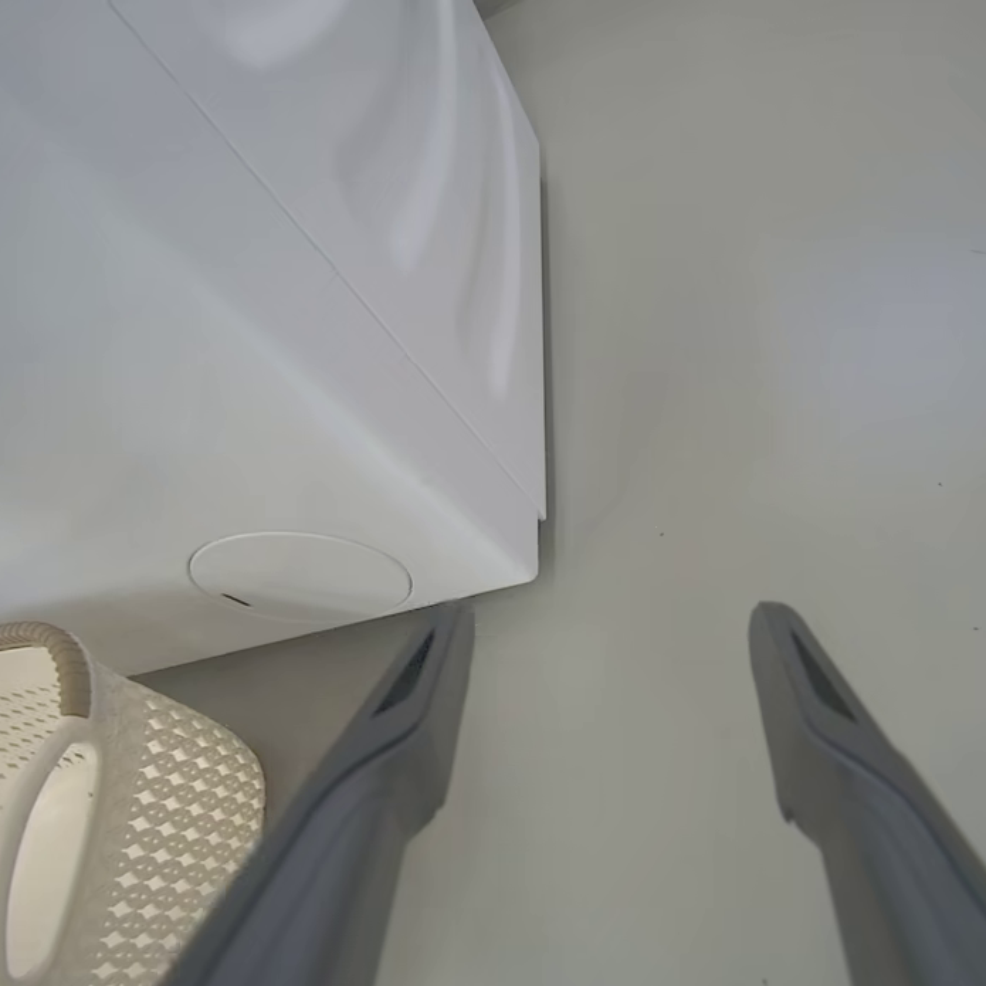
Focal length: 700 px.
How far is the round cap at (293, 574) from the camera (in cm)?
34.4
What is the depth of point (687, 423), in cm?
40.3
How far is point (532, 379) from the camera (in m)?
0.425
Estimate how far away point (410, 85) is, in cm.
34.9
